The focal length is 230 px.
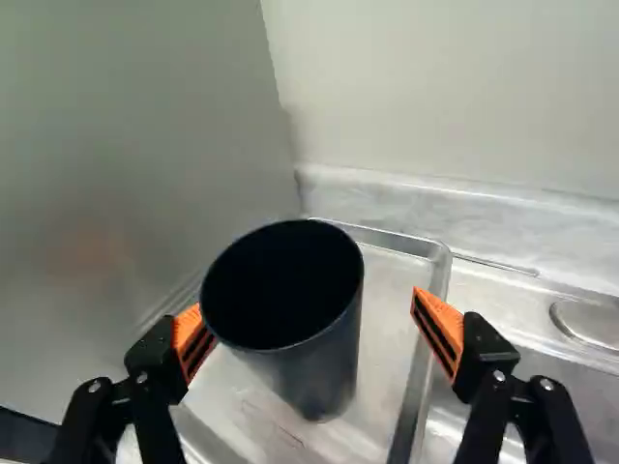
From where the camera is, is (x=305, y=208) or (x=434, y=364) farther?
(x=305, y=208)

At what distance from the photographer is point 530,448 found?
0.092 meters

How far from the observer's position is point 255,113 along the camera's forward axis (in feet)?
0.840

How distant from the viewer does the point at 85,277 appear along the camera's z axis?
15.5 centimetres

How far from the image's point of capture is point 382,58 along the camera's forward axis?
0.270 m

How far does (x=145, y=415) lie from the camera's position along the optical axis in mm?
87

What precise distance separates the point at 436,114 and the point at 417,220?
0.142 m

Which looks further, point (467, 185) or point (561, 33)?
point (467, 185)

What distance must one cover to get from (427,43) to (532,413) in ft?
1.063

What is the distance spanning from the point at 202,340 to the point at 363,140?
323 mm

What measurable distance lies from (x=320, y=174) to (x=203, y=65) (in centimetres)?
22.2

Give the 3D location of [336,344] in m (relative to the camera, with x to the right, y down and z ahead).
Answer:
(0.009, 0.051, 0.113)

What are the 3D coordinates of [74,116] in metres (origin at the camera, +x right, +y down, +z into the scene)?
(-0.144, -0.074, 0.132)

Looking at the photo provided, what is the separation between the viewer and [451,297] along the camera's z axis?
10.96 inches

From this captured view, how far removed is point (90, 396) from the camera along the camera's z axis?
94 mm

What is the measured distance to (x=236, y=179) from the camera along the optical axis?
25.3cm

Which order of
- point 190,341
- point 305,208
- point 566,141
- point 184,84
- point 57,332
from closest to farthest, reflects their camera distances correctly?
point 190,341 → point 57,332 → point 184,84 → point 566,141 → point 305,208

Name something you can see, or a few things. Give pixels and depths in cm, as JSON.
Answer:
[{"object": "tray", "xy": [390, 324], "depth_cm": 25.8}]
